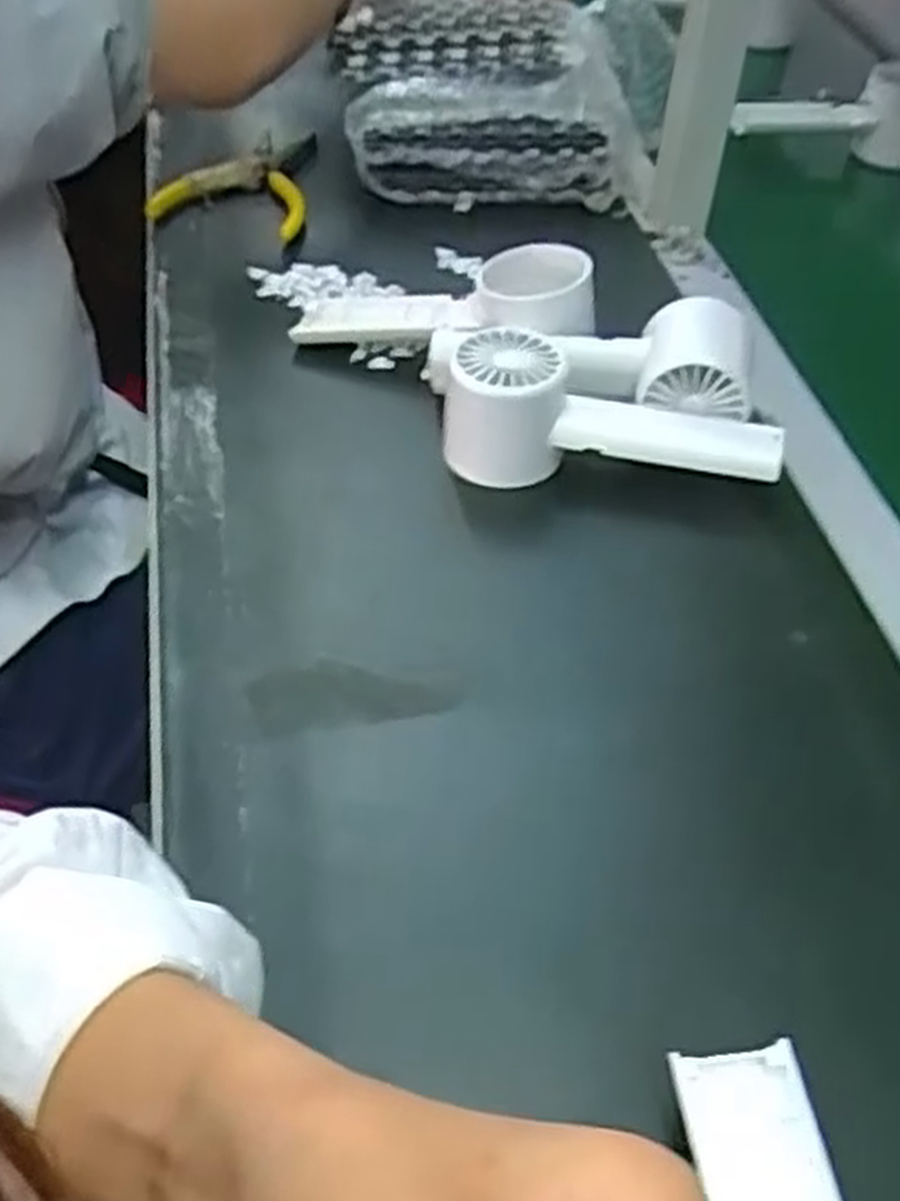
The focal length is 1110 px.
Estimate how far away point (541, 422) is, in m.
0.501
